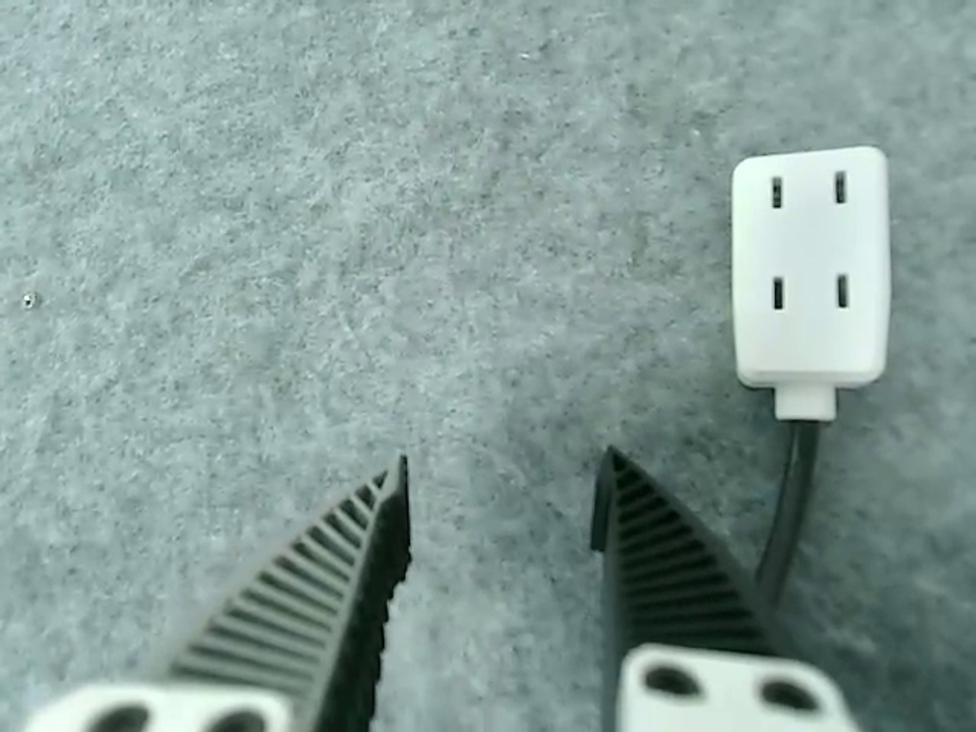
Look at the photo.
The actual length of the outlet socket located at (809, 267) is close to 55 millimeters.
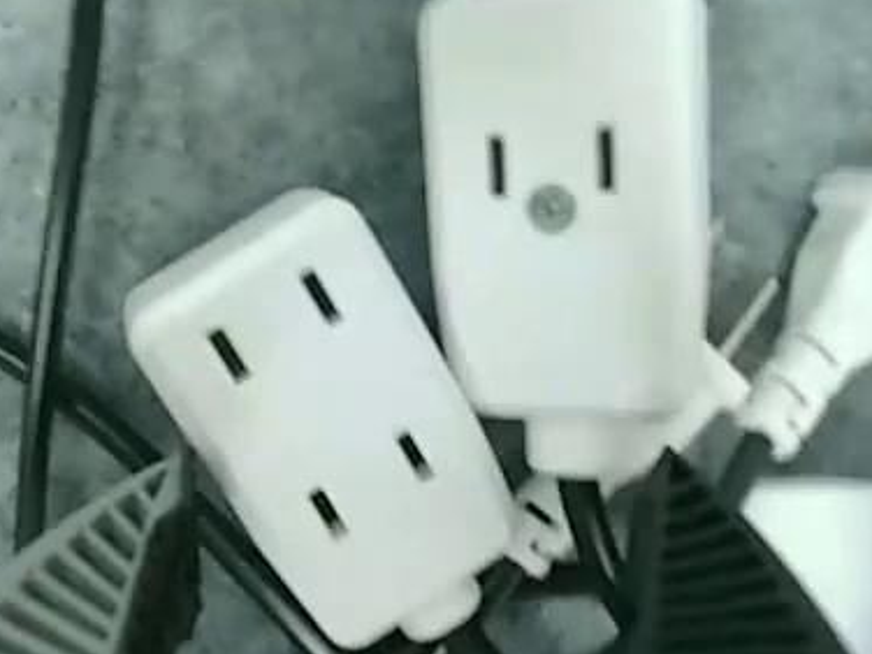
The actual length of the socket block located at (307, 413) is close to 56 millimeters.
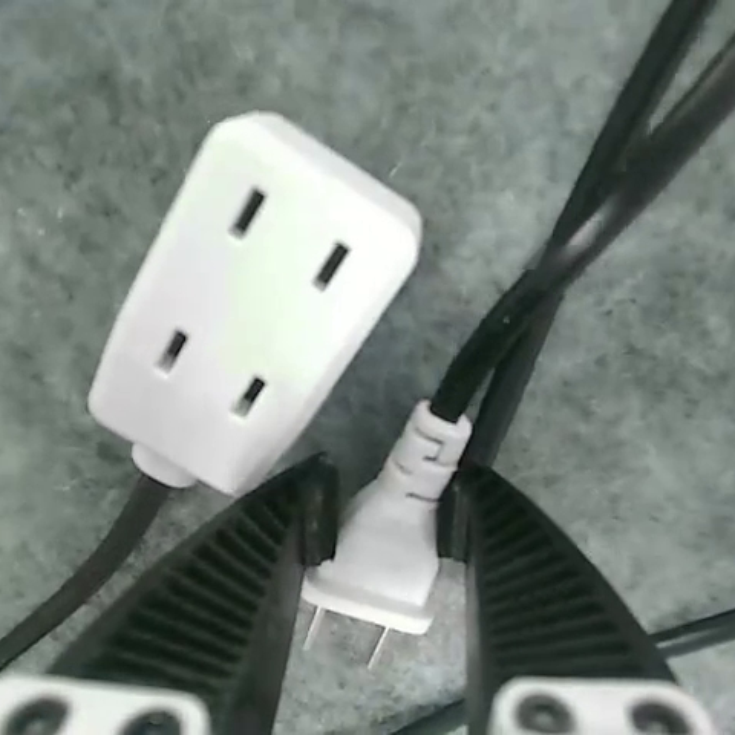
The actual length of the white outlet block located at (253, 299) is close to 49 millimeters.
